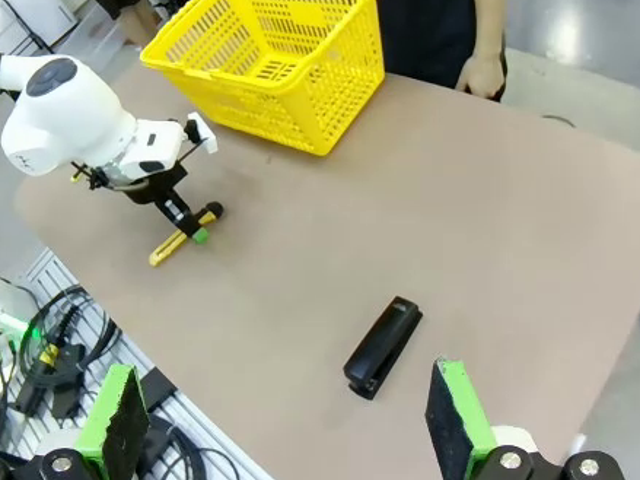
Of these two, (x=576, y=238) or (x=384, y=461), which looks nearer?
(x=384, y=461)

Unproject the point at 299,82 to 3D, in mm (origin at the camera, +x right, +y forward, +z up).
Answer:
(-24, 650, 200)

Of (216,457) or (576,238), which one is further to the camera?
(216,457)

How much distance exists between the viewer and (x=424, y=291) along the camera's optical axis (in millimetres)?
634

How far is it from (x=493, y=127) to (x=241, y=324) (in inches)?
17.72

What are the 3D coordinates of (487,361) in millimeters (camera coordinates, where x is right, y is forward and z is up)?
(188, 562, -135)

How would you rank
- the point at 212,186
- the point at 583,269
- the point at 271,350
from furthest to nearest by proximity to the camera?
the point at 212,186, the point at 271,350, the point at 583,269

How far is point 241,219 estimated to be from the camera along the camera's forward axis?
79.7cm

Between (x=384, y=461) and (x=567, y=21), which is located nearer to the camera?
(x=384, y=461)

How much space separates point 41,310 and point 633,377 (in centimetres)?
150.5

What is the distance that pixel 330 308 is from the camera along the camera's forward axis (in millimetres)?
666

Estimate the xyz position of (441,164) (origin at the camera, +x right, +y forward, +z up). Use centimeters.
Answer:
(17.0, 72.1, 10.5)

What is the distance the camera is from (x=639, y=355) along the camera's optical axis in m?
1.280

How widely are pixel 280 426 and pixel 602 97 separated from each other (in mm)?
1857

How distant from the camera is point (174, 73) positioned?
2.572 ft

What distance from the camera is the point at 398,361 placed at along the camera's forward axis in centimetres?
59.7

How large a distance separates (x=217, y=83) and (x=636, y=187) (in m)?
0.597

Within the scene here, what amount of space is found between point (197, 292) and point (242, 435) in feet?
0.759

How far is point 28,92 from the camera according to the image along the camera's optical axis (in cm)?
53.2

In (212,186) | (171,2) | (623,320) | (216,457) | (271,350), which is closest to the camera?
(623,320)

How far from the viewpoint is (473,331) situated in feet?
1.922

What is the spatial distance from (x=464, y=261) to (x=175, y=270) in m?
0.427

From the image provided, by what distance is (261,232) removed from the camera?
0.768 meters
